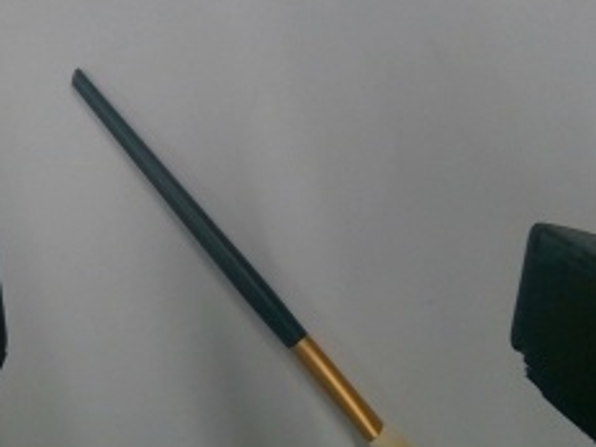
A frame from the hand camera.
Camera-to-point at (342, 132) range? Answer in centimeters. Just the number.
18

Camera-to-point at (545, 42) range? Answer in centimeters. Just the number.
19

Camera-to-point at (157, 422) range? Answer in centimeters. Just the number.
17

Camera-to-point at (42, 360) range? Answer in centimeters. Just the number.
16

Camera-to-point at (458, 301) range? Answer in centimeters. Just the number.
18

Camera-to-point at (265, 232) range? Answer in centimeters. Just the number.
18

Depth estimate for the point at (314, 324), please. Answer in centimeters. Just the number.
18

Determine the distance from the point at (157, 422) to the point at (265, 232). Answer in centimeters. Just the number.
7

